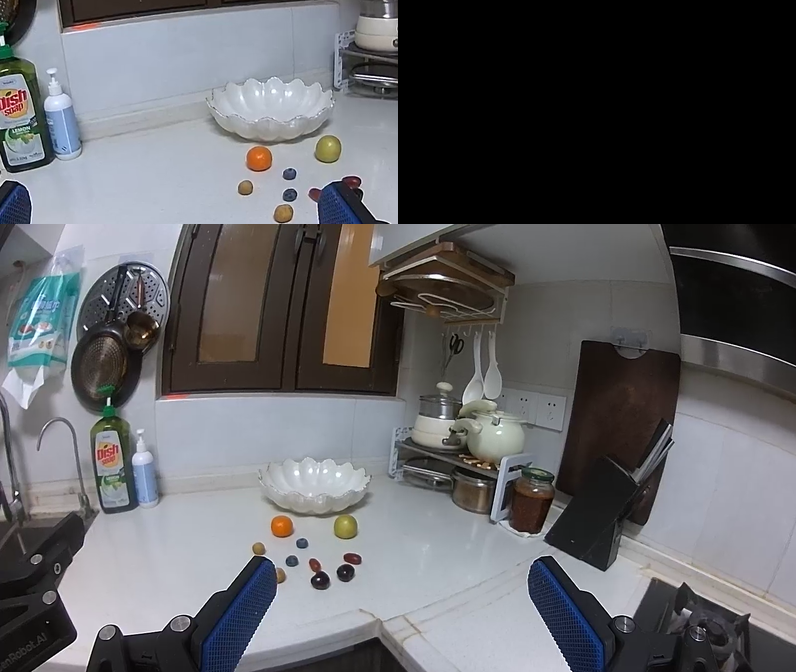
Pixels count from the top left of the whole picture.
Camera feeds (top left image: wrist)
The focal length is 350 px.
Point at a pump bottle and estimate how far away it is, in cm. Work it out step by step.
Pixel: (61, 115)
Endpoints: (49, 68), (69, 159)
Apparent size = sqrt((69 - 49)^2 + (159 - 68)^2) = 93 px
Physical size ≈ 18.9 cm
Distance from the camera = focal length * physical size / apparent size = 350 * 18.9 / 93 = 71.1 cm
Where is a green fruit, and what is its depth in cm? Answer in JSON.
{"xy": [328, 149], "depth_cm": 55.8}
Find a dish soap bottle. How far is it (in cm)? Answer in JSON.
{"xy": [15, 110], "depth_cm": 61.4}
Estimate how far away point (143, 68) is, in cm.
79.8
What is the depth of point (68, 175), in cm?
62.4
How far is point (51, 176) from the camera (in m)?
0.63
